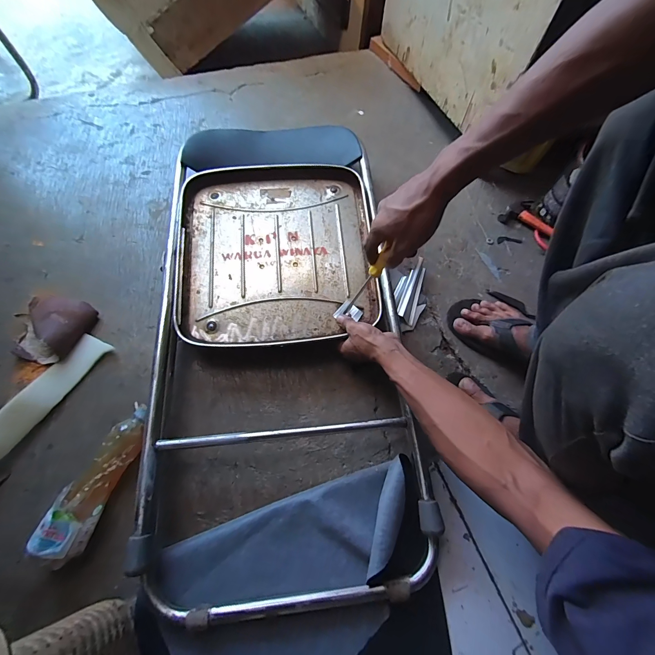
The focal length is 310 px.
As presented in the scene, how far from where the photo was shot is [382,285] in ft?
1.85

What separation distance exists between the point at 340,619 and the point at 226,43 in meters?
1.57

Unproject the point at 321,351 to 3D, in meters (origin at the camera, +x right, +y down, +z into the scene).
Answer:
(-0.012, 0.045, 0.581)

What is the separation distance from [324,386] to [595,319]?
430 millimetres

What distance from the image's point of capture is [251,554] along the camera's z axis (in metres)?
0.45

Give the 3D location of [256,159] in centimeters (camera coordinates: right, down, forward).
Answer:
(-17.1, -40.4, 73.7)

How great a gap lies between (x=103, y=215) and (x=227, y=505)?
67.4cm

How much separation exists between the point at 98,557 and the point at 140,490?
13.6 centimetres

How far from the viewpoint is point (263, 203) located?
0.64 meters

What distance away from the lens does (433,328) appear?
24.63 inches

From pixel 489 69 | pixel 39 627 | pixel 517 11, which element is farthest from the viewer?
pixel 489 69

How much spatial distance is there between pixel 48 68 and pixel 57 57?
6.7cm

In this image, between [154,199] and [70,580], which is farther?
[154,199]

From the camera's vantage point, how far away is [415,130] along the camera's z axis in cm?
85.0

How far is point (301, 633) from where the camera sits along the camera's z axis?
41.0cm

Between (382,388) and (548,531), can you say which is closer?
(548,531)

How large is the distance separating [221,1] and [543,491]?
145.5cm

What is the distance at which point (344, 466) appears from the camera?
51.8 cm

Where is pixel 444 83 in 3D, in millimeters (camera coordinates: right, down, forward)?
(297, -620, 782)

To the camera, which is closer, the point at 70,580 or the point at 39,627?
the point at 39,627

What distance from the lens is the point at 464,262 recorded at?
2.263ft

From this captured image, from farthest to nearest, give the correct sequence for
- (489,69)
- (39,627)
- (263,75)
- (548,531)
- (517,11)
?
(263,75) > (489,69) > (517,11) > (39,627) > (548,531)

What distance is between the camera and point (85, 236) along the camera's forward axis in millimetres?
672
